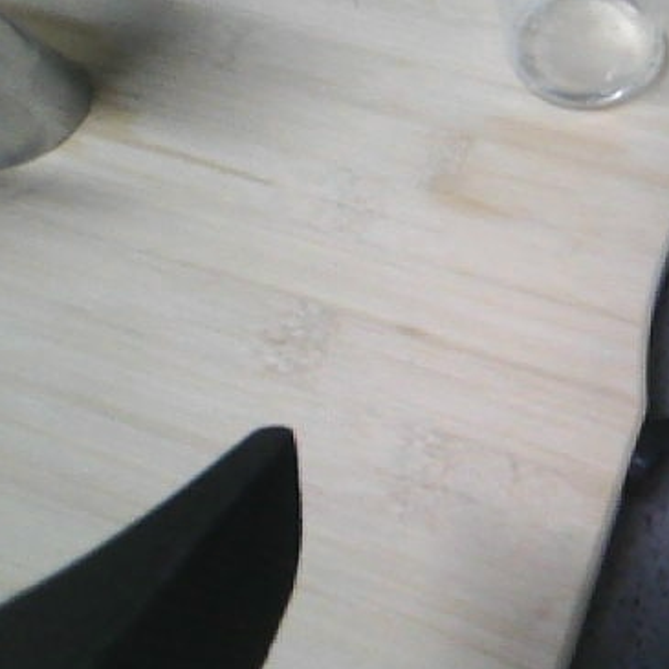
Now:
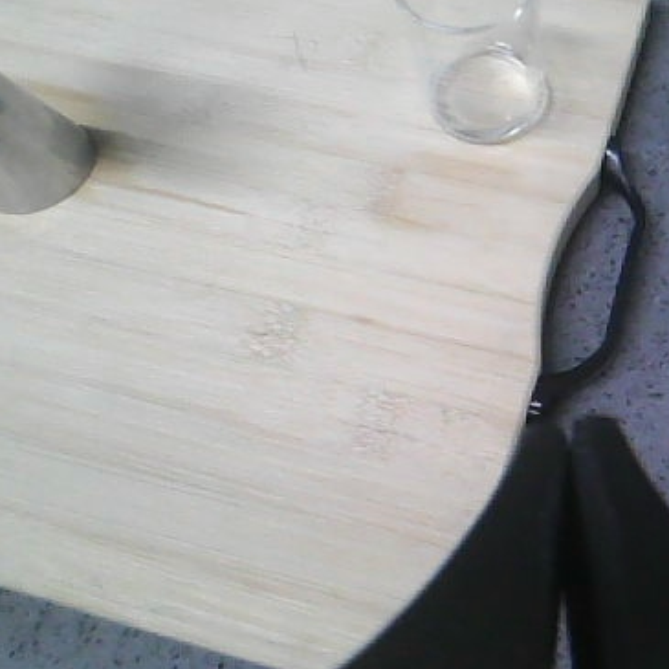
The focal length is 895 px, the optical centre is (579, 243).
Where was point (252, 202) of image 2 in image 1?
[279, 168]
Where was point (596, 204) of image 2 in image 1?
out of view
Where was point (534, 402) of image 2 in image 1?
[636, 459]
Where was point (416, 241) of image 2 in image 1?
[487, 229]
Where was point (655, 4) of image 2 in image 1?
out of view
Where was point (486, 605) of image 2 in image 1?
on the gripper
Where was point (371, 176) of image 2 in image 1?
[432, 143]
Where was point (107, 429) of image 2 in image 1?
[67, 460]
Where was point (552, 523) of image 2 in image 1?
on the gripper
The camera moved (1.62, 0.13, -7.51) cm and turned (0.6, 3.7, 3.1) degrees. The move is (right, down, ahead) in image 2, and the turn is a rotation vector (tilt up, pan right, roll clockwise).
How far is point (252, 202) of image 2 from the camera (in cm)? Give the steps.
In image 1: (279, 168)
Lens distortion: small
Without the rotation = (279, 168) rotated by (-0.6, -3.7, -3.1) degrees = (210, 194)
Shift in x = 210 - 252 = -42 px
Pixels from centre = 210 - 579 = -369 px
Depth = (focal length * move right - pixels from centre * move ahead) / shift = (895 * 1.62 - (-369) * (-7.51)) / (-42) = (1449.9 - 2771.19) / (-42) = -1321.29 / (-42) = 31.5 cm
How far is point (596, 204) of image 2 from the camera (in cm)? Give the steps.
In image 1: out of view, so can't triangulate
Estimated depth: about 32.9 cm
